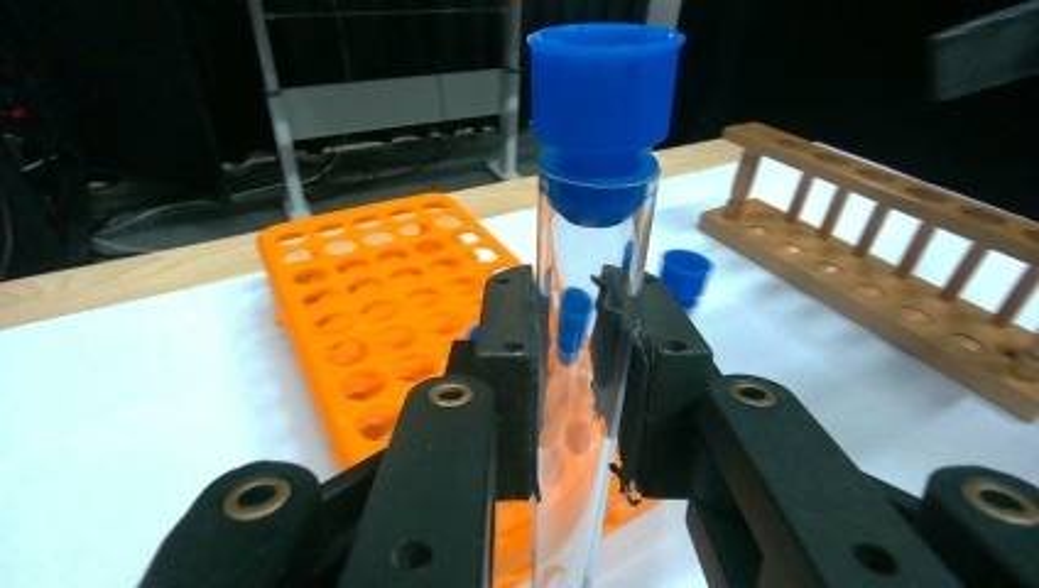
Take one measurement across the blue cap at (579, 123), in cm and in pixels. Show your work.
Actual size ≈ 1.3 cm
Opposite edges: (532, 123), (667, 123)
Size in the image = 667 − 532 = 135 px
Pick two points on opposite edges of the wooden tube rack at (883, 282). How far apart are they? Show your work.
Actual size ≈ 8.9 cm
Opposite edges: (854, 319), (931, 188)
Size in the image = √((931 − 854)² + (319 − 188)²) = 152 px
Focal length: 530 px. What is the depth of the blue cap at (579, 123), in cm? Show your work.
Distance from the camera = focal length × actual size / size in the image = 530 × 1.3 / 135 = 5.1 cm
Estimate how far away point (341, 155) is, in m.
2.085
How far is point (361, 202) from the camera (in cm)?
181.1
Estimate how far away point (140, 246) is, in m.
1.532
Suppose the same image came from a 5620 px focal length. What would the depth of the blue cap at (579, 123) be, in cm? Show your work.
Distance from the camera = focal length × actual size / size in the image = 5620 × 1.3 / 135 = 54.1 cm
